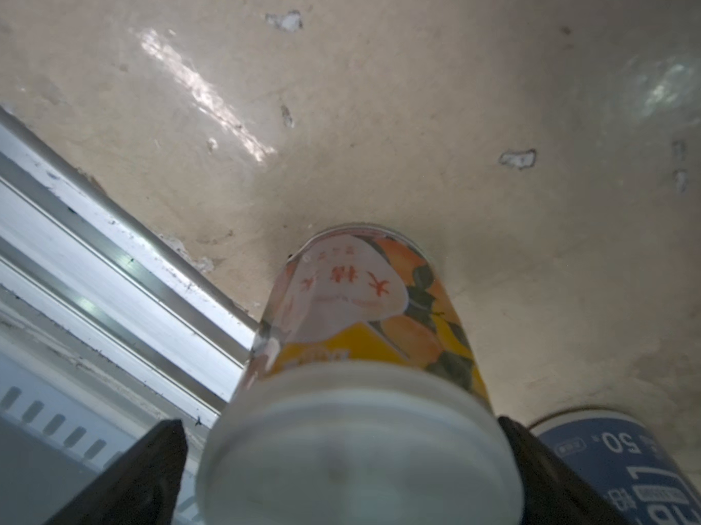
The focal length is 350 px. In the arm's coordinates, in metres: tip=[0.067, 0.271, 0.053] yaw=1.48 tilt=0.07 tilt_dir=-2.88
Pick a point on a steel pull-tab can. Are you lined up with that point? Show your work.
Steel pull-tab can: at (360, 458)
Going straight down, the gripper lands at: (344, 330)
Gap right in the picture ≈ 0.003 m
Gap up in the picture ≈ 0.028 m (as if seen from straight overhead; perspective puts the point's pixel below the landing spot)
Picture right, in the arm's axes = (cos(yaw), sin(yaw)) = (cos(1.48), sin(1.48)) = (0.091, 0.996)
Picture up, in the arm's axes = (-sin(yaw), cos(yaw)) = (-0.996, 0.091)
Move = gap right · picture right + gap up · picture up = 0.003 · (0.091, 0.996) + 0.028 · (-0.996, 0.091) = (-0.028, 0.006) m
Target = tip + move = (0.067, 0.271) + (-0.028, 0.006) = (0.039, 0.277) m
Length of the move = √((-0.028)² + 0.006²) = 0.029 m
Lined up (within 0.02 m)? 0.029 ≥ 0.02, so no
